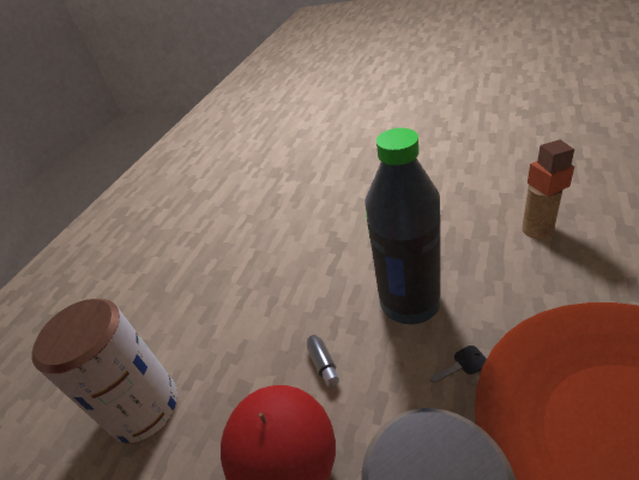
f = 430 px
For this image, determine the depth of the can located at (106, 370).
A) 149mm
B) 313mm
B
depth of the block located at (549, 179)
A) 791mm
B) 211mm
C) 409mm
C
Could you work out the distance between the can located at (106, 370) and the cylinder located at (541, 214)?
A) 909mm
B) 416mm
B
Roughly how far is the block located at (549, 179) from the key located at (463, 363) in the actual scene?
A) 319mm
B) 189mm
B
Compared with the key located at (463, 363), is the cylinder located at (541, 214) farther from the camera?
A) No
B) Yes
B
